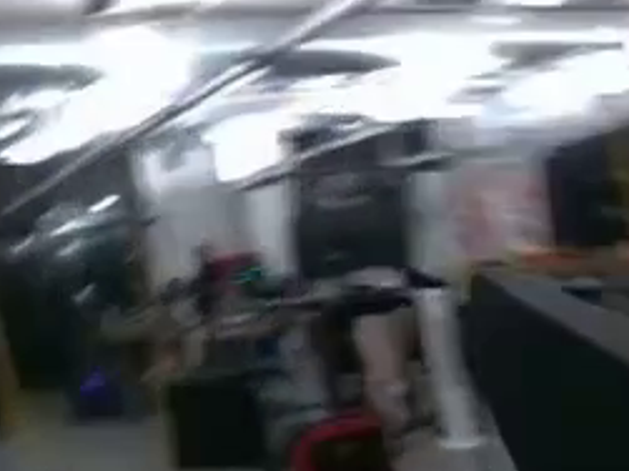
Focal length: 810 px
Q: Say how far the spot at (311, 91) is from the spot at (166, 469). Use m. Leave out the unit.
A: 2.53
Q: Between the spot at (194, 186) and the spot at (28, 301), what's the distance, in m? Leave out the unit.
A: 1.39
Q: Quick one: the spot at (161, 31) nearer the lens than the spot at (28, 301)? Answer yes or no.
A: yes
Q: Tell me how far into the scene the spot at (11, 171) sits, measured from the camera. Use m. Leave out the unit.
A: 5.31
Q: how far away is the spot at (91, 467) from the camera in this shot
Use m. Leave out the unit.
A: 4.98
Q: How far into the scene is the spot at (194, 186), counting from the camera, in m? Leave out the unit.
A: 5.43
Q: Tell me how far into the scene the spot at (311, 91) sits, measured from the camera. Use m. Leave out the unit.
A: 5.33
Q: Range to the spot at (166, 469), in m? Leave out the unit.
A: 4.86
